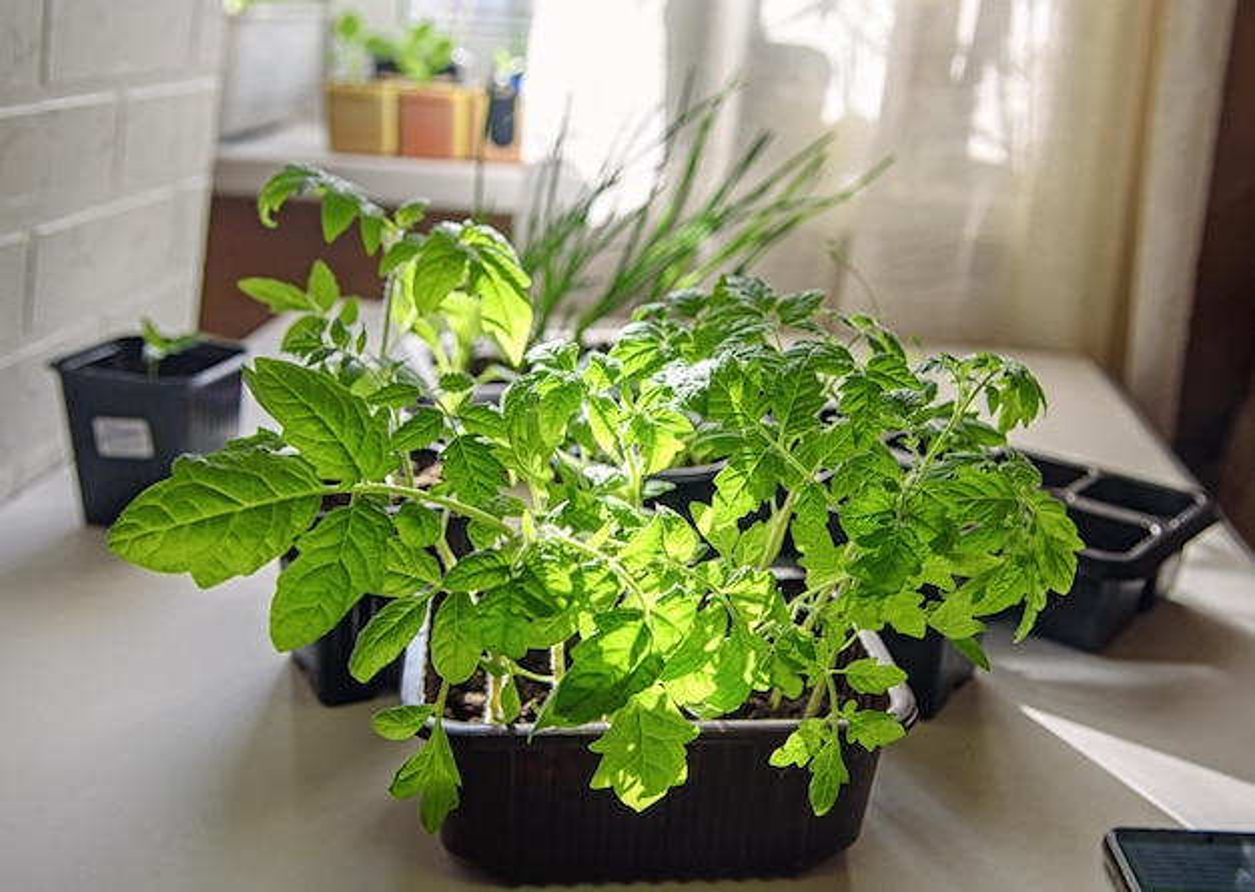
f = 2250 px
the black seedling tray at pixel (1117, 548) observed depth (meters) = 1.04
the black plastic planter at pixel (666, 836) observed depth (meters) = 0.79
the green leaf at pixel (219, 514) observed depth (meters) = 0.69
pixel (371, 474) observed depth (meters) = 0.71
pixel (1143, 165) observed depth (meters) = 1.48
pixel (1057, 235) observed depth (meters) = 1.46
